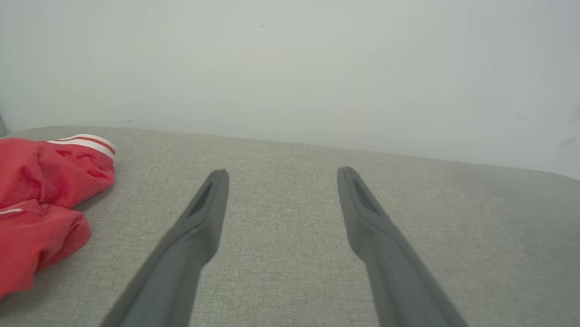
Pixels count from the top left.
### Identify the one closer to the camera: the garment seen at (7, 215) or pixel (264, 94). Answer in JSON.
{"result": "garment seen at (7, 215)"}

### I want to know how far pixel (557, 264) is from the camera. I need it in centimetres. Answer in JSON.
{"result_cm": 29.6}

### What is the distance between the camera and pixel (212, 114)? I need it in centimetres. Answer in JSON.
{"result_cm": 60.3}

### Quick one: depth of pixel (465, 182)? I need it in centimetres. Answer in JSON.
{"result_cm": 42.7}

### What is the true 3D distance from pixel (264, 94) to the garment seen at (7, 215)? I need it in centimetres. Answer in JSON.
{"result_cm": 46.2}

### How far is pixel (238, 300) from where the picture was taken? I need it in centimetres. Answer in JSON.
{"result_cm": 21.6}

